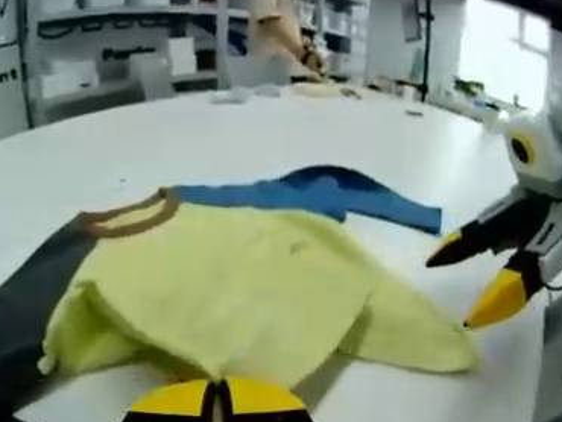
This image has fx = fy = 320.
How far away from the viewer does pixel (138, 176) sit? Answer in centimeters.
In this image, the depth of pixel (138, 176) is roughly 46.8 cm.
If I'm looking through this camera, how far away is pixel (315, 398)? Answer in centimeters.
The estimated depth of pixel (315, 398) from the camera is 19.4 cm.
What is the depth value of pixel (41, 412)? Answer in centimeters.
Relative to the camera, pixel (41, 412) sits at a depth of 13.9 cm.
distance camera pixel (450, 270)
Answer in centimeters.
Judging by eye, pixel (450, 270) is 34.4 cm from the camera.
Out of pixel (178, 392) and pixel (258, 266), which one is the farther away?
Comparing pixel (258, 266) and pixel (178, 392), the more distant object is pixel (258, 266).
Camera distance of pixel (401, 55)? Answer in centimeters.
Pixel (401, 55) has a depth from the camera of 447.2 cm.
